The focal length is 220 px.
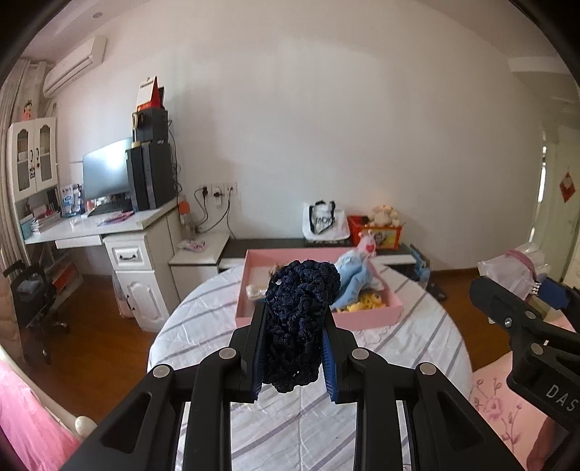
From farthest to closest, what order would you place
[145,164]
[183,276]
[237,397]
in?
[183,276], [145,164], [237,397]

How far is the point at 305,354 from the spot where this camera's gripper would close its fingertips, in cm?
3.6

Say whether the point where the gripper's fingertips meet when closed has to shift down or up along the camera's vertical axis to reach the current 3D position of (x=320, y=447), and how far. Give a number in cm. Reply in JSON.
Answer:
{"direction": "down", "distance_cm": 25.9}

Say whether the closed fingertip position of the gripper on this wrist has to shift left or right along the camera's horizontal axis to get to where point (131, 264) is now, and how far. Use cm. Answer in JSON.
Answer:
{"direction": "left", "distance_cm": 83.7}

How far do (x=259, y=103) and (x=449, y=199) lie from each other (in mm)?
1491

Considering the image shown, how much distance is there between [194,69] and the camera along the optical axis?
954mm

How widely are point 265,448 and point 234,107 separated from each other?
4.807 ft

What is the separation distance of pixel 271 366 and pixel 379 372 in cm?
5.2

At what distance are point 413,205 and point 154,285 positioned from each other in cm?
171.6

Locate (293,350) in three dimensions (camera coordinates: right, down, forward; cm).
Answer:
(0.2, 4.4, 9.8)

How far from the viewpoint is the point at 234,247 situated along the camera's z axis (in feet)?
4.680

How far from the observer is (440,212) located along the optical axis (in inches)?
56.28

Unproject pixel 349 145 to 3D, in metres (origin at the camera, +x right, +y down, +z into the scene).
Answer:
(0.373, -0.659, 1.233)

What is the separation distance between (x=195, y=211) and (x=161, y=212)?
1.076 ft

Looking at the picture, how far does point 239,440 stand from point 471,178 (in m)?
2.016

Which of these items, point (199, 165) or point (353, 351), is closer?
point (353, 351)

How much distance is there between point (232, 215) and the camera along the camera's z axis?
144.3 centimetres

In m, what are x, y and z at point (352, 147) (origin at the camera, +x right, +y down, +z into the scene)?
(0.392, -0.649, 1.240)

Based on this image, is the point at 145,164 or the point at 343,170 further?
the point at 343,170

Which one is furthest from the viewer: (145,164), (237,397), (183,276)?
(183,276)

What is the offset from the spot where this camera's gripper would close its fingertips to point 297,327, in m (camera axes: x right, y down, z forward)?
(0.004, -0.001, -0.031)

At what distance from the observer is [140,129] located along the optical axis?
891 millimetres

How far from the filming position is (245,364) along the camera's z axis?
74 millimetres

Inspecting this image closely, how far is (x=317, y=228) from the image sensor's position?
1479 mm

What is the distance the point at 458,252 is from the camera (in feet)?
5.255

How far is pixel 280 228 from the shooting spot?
1501 mm

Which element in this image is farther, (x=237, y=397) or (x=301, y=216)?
(x=301, y=216)
